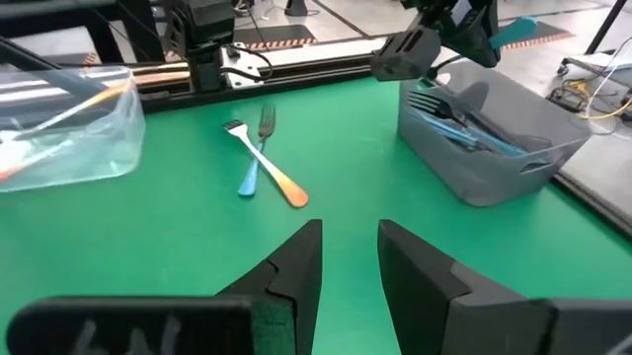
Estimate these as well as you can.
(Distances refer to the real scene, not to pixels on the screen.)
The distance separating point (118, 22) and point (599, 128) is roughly 265.1 cm.
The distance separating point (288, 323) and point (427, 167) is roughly 40.1 cm.
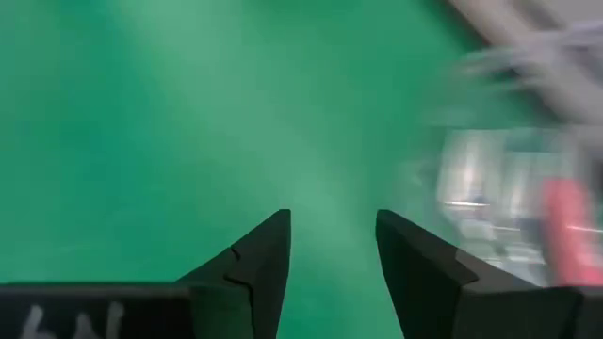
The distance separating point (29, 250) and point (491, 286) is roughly 28.1 cm.
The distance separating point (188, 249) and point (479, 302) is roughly 20.5 cm.
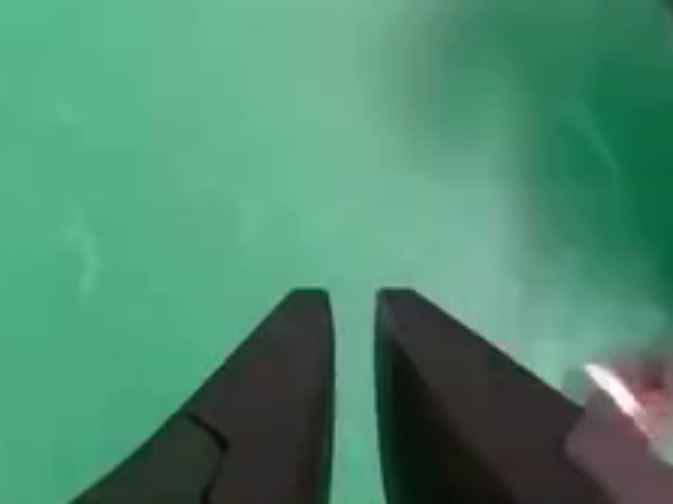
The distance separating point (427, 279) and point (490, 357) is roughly 14.5 cm.
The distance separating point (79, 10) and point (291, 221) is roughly 7.9 cm.
